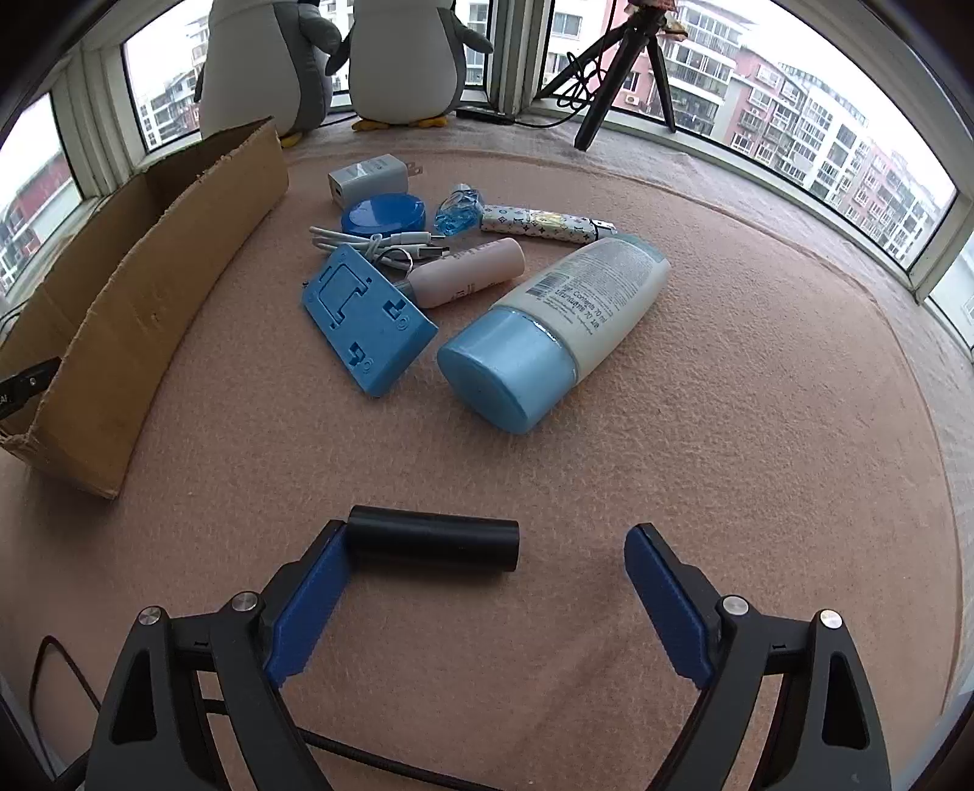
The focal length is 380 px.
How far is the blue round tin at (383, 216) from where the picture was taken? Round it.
18 cm.
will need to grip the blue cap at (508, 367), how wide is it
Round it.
4 cm.
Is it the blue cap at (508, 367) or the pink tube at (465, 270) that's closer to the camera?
The blue cap.
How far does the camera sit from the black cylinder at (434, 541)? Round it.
10 cm.
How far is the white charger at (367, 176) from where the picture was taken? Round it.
19 cm.
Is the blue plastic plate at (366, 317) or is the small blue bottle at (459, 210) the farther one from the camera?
The small blue bottle.
